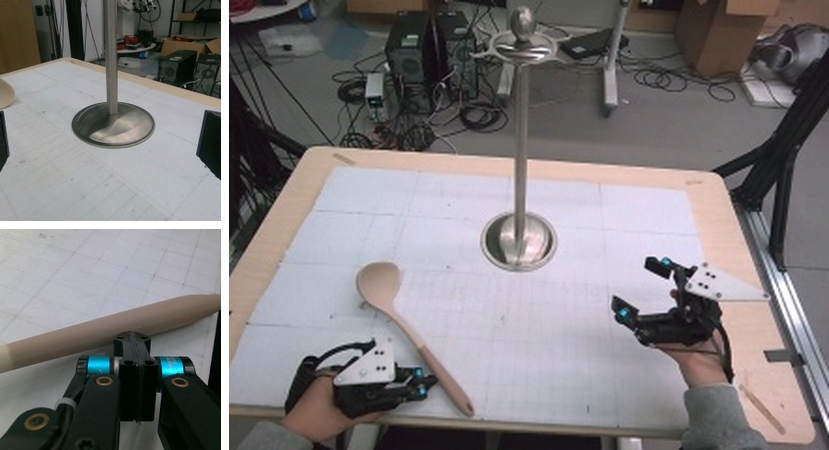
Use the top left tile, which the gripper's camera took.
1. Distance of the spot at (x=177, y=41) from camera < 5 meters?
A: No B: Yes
B
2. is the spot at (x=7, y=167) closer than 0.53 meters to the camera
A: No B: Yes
B
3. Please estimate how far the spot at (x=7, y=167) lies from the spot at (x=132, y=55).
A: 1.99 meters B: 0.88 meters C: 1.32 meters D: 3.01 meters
D
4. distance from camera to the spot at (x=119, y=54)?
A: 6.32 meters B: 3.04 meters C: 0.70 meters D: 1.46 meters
B
